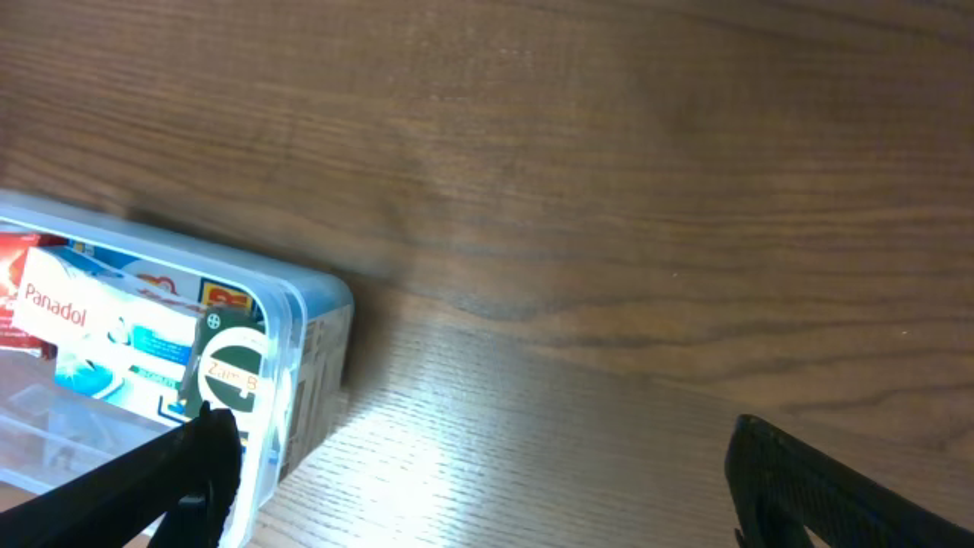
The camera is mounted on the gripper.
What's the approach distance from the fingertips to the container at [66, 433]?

17.4 cm

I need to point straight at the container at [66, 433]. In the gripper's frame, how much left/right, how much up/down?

Left by 27.5 cm; down by 15.8 cm

